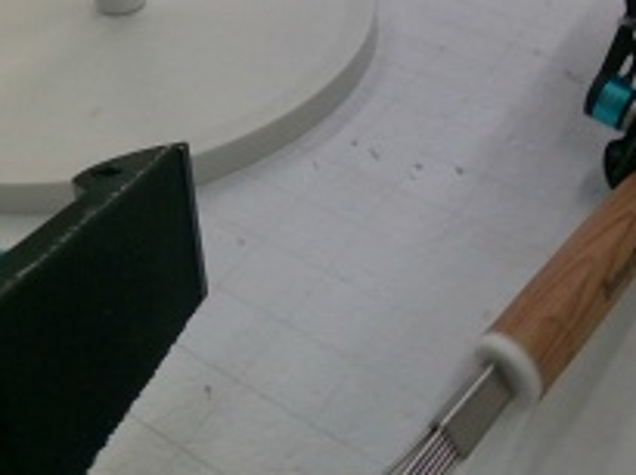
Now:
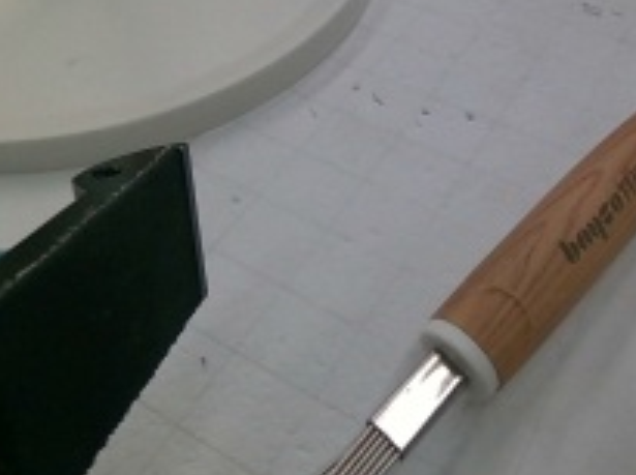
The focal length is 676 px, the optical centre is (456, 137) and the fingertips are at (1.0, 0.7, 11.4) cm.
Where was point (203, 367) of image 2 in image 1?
[207, 395]
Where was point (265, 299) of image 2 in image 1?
[267, 333]
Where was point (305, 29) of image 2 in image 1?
[309, 88]
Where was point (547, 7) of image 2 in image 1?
[533, 74]
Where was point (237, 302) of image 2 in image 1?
[241, 336]
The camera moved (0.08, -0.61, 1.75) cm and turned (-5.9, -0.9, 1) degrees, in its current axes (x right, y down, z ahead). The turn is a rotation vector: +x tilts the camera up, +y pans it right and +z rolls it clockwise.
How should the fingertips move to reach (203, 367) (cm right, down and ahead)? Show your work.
Match in image 1: (207, 395)
Lens distortion: small
Without the rotation = (207, 395) rotated by (5.9, 0.9, -1) degrees = (231, 321)
Shift in y = 321 - 367 = -46 px
Pixels from centre = 321 - 137 = 184 px
Depth = (focal length · move down - pixels from centre · move ahead) / shift = (676 · (-0.61) - 184 · 1.75) / (-46) = (-412.36 - 322) / (-46) = -734.36 / (-46) = 16.0 cm
Right of the camera = (x - centre x) · depth / focal length = (203 - 456) · 16.0 / 676 = -6.0 cm
Down from the camera = (y - centre y) · depth / focal length = (367 - 137) · 16.0 / 676 = 5.4 cm
Offset = (right, down, depth) - fingertips = (-6.0, 5.4, 16.0) - (1.0, 0.7, 11.4) = (-7.0, 4.7, 4.6) cm
Between the fingers? no
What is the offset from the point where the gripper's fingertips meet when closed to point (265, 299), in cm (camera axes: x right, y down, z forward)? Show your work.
Match in image 1: (267, 333)
Lens distortion: small
Without the rotation = (267, 333) rotated by (5.9, 0.9, -1) degrees = (286, 262)
Shift in y = 262 - 299 = -37 px
Pixels from centre = 262 - 137 = 125 px
Depth = (focal length · move down - pixels from centre · move ahead) / shift = (676 · (-0.61) - 125 · 1.75) / (-37) = (-412.36 - 218.75) / (-37) = -631.11 / (-37) = 17.1 cm
Right of the camera = (x - centre x) · depth / focal length = (265 - 456) · 17.1 / 676 = -4.8 cm
Down from the camera = (y - centre y) · depth / focal length = (299 - 137) · 17.1 / 676 = 4.1 cm
Offset = (right, down, depth) - fingertips = (-4.8, 4.1, 17.1) - (1.0, 0.7, 11.4) = (-5.8, 3.4, 5.7) cm
Between the fingers? no
